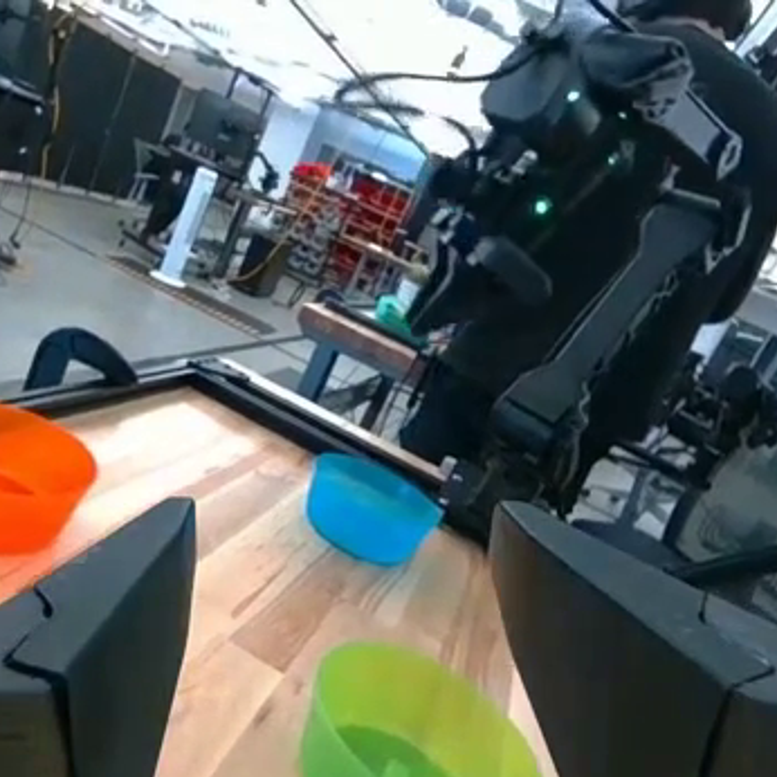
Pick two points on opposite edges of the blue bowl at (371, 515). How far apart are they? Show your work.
True size ≈ 10.5 cm
Opposite edges: (313, 476), (416, 544)
Apparent size = √((416 - 313)² + (544 - 476)²) = 123 px
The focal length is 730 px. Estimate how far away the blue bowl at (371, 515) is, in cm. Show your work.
Depth = focal length · true size / apparent size = 730 · 10.5 / 123 = 62.3 cm
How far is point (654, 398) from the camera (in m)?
0.689
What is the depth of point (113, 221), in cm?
567.4
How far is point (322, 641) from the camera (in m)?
0.473
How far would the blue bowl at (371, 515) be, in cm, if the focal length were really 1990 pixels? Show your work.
Depth = focal length · true size / apparent size = 1990 · 10.5 / 123 = 169.9 cm
